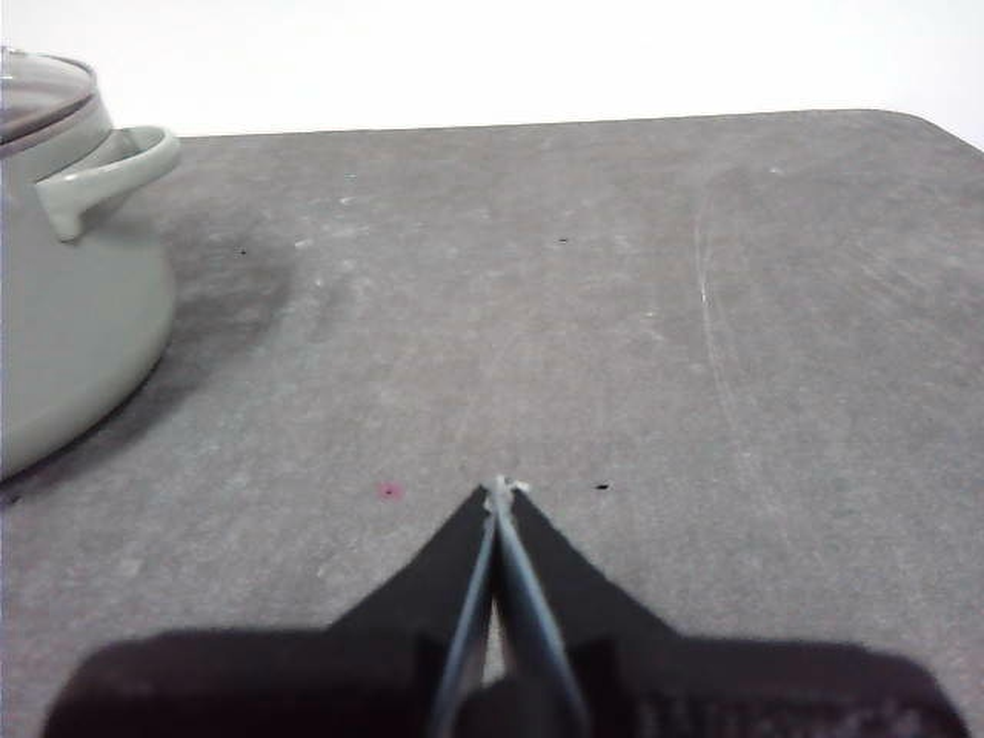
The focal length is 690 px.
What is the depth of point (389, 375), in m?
0.360
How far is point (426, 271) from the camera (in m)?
0.457
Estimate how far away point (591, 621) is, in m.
0.081
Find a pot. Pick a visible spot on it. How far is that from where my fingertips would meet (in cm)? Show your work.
Where the fingertips would meet: pixel (503, 500), depth ≈ 13.4 cm
Pot: pixel (86, 275), depth ≈ 29.1 cm
Ahead = object depth − fingertip depth = 29.1 − 13.4 = 15.7 cm
Right of the fingertips ≈ -17.4 cm
Down from the fingertips ≈ -6.4 cm
Distance = √(ahead² + right² + down²) = √(15.7² + (-17.4)² + (-6.4)²) = 24.3 cm
